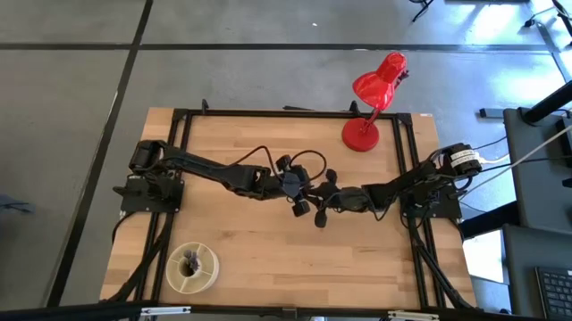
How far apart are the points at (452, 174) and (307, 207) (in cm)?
38.1
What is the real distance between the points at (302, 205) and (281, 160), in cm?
15.1
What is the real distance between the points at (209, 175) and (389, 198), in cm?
49.6
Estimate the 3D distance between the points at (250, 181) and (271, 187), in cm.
5.6
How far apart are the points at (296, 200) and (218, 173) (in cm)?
24.3
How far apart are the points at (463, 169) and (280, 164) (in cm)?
47.4
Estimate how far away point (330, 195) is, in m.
0.844
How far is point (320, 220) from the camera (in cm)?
86.0
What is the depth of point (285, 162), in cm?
83.6
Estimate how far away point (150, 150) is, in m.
0.696
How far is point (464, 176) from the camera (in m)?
0.672
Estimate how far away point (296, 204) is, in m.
0.809
